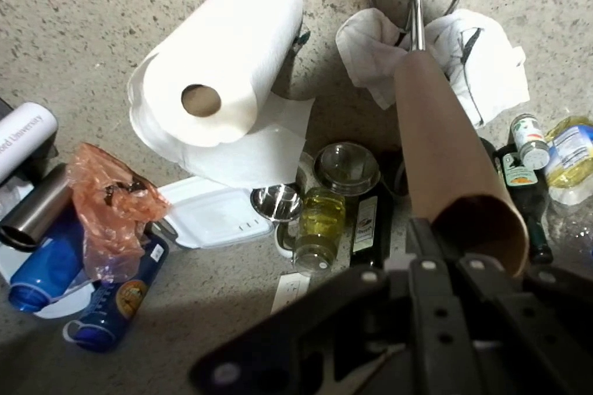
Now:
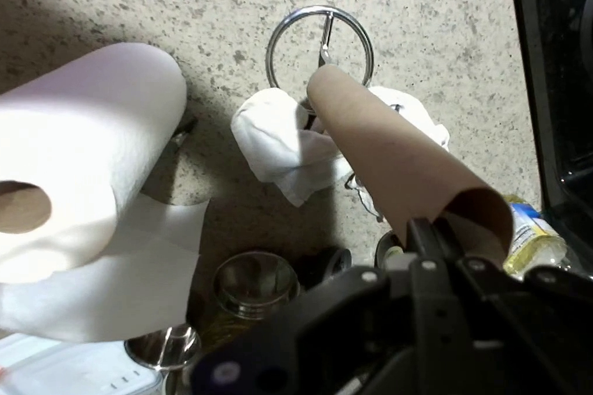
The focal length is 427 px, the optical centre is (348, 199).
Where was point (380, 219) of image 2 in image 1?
hidden
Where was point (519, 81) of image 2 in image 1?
out of view
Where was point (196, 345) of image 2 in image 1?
[299, 208]
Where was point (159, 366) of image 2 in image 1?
[273, 218]
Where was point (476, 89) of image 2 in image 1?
[560, 15]
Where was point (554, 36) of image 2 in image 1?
out of view
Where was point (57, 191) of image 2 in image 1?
[224, 93]
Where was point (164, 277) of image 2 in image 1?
[281, 153]
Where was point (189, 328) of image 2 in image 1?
[295, 195]
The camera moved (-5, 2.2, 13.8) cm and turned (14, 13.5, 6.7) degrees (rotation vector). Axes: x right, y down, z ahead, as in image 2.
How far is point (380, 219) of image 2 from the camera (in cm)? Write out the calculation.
Same point in image 1: hidden, so can't triangulate
Depth ≈ 65.4 cm
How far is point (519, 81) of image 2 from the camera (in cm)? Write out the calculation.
Same point in image 1: out of view, so can't triangulate
Depth ≈ 58.7 cm
